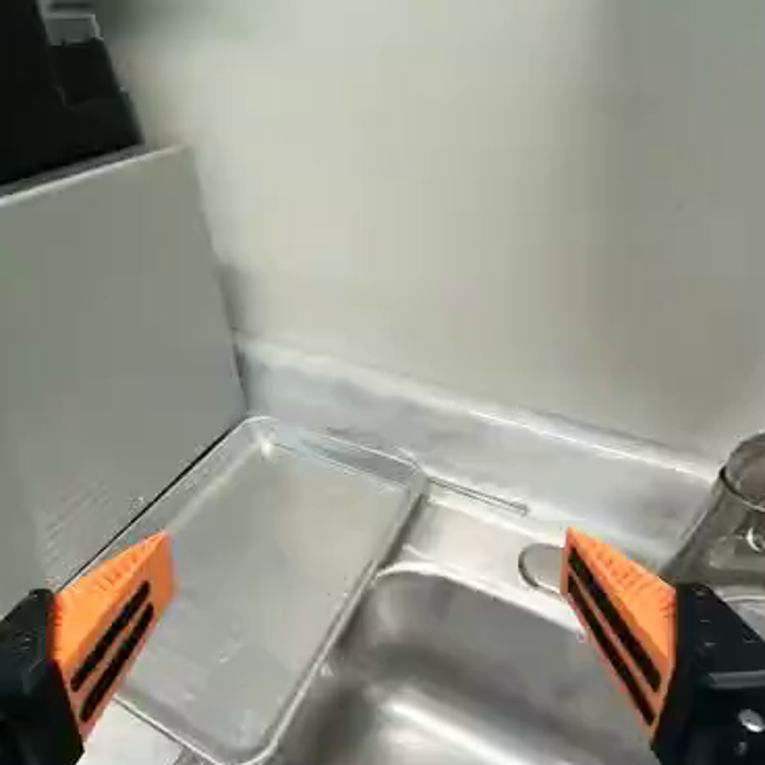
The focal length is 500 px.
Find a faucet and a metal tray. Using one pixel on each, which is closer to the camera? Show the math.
Faucet: at (714, 550), depth ≈ 35.5 cm
Metal tray: at (282, 523), depth ≈ 52.1 cm
Compare the depths: 35.5 < 52.1
Closer: faucet
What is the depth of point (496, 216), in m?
0.41
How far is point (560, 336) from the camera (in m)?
0.45
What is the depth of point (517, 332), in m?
0.47
